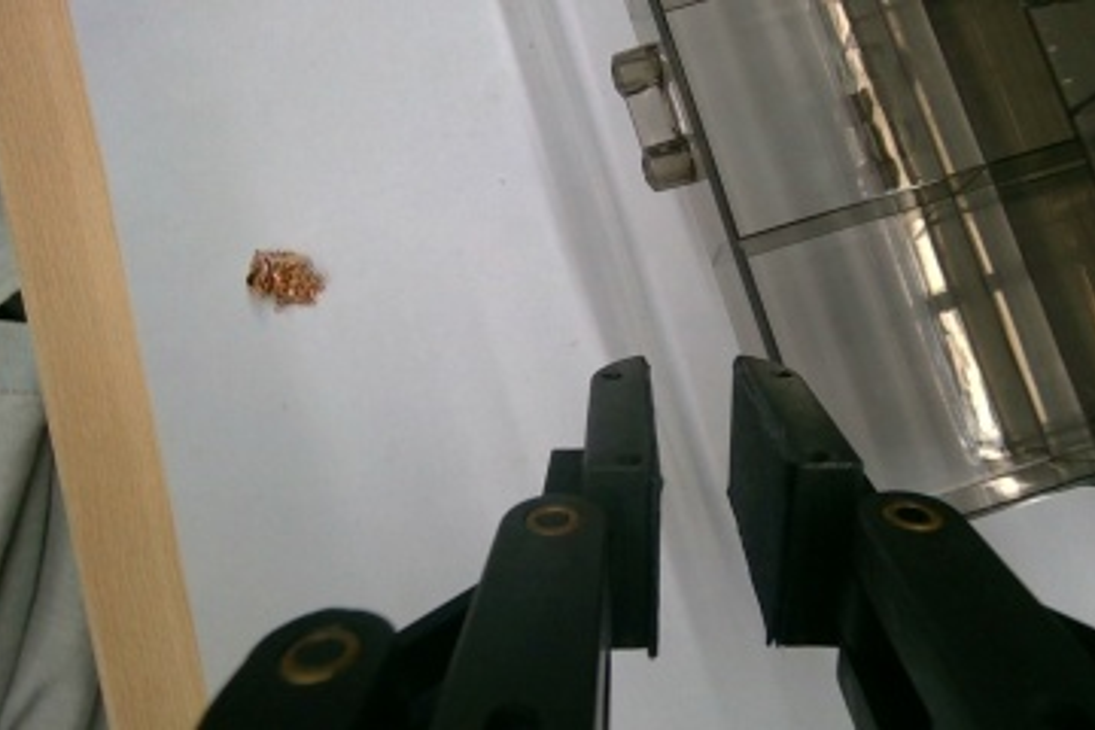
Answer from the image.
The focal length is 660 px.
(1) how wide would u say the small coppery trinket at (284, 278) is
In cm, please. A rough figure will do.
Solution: 2
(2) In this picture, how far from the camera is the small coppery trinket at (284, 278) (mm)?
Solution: 192
